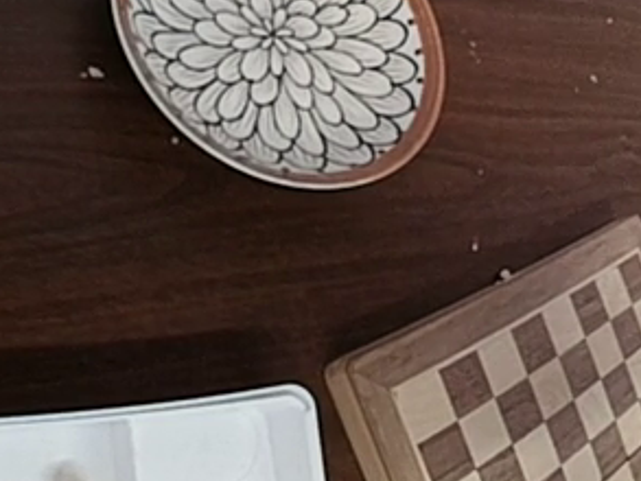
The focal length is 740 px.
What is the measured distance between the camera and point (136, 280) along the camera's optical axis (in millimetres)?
344

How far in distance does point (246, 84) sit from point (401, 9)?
121 mm

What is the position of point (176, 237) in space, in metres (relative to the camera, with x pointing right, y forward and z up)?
(-0.071, 0.361, 0.001)

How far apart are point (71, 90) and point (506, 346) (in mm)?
279

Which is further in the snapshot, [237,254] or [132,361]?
[237,254]

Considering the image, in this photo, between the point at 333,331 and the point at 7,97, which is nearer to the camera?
the point at 7,97

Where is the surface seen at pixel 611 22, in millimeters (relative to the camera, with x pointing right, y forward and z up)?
(270, 622, 195)

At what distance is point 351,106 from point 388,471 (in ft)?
0.673

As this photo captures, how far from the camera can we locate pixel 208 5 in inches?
15.56

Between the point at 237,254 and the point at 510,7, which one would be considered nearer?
the point at 237,254

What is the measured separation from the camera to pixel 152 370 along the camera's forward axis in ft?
1.105

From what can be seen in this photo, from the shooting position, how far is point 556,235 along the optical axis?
1.644 feet

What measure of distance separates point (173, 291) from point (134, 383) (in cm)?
5.0

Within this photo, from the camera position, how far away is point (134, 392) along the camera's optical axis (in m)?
0.330

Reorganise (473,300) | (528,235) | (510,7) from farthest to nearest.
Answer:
(510,7) → (528,235) → (473,300)

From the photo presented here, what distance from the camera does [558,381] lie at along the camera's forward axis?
433 mm

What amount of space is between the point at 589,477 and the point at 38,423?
12.93 inches

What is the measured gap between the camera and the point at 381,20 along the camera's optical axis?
0.446m

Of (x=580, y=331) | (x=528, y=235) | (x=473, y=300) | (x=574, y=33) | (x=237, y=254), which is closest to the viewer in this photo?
(x=237, y=254)

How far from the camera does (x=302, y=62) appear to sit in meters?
0.416

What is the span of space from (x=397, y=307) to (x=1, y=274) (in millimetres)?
215

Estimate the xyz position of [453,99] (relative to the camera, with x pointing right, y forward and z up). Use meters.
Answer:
(0.090, 0.484, 0.094)

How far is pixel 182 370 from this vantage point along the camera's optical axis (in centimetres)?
34.4
